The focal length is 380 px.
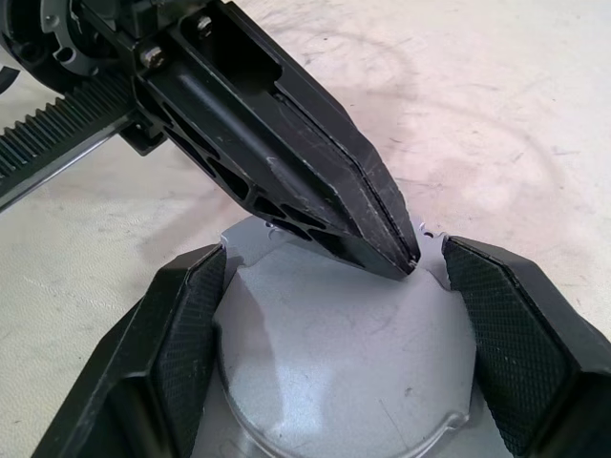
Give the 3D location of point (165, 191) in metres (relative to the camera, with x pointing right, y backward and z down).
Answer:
(-0.052, -0.145, -0.014)

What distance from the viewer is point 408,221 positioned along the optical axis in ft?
0.302

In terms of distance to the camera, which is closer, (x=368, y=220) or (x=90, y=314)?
(x=368, y=220)

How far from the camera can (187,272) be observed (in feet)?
0.256

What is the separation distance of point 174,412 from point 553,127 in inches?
7.39

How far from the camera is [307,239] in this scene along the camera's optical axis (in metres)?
0.094

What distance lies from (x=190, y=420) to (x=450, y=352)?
5.6 centimetres

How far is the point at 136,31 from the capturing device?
0.080 m

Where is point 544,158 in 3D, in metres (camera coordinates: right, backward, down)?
(0.102, -0.156, -0.029)

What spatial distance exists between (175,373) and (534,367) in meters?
0.061

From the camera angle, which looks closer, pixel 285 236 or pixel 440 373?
pixel 440 373

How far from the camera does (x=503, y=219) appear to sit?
13.7cm

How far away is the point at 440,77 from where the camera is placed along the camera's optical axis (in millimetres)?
192

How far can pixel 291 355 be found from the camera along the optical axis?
8.4 cm

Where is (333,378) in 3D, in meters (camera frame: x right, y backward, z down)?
(0.007, -0.080, 0.032)

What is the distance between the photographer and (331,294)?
92 millimetres

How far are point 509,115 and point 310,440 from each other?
0.166 m

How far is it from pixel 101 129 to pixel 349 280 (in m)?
0.073

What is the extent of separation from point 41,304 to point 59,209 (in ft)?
0.123

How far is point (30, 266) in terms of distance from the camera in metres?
0.124

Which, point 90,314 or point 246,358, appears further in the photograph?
point 90,314
